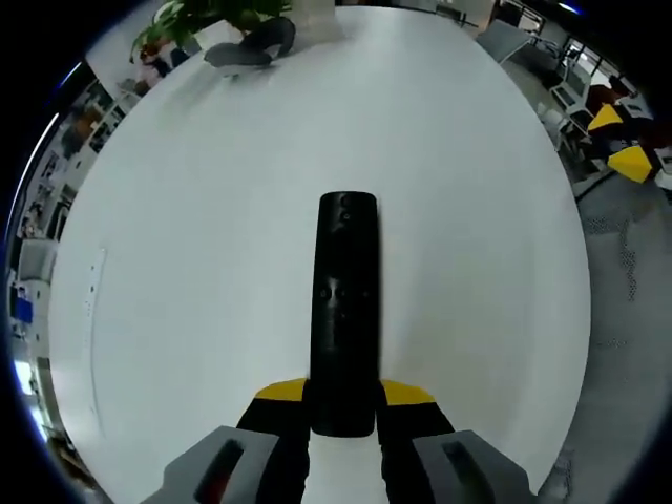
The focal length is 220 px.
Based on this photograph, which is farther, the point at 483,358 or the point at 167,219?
the point at 167,219

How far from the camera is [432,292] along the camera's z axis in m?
0.14

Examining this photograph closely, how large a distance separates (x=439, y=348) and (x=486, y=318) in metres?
0.04

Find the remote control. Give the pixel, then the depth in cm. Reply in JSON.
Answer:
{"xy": [345, 305], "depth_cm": 11.5}

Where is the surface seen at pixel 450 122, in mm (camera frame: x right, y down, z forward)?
(113, -160, 184)

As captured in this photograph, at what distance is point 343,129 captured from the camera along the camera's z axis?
0.18 metres

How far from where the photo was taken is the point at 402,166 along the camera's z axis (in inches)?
6.63

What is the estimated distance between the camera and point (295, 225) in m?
0.16

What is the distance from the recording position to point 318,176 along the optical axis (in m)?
0.17

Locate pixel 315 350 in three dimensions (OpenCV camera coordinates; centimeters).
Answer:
(-1.7, 4.4, 11.3)

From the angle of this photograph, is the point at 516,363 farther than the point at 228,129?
No

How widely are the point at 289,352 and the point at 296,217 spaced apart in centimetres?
9.6

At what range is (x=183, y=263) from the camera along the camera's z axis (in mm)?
155

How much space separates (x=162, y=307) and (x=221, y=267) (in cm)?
7.8

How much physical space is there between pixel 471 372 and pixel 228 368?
0.573 feet

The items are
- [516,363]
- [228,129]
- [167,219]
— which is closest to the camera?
[516,363]

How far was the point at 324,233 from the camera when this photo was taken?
12.7 cm

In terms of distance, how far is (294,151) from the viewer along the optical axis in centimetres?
17.7

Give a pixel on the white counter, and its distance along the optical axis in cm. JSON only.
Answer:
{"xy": [210, 263], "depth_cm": 15.4}
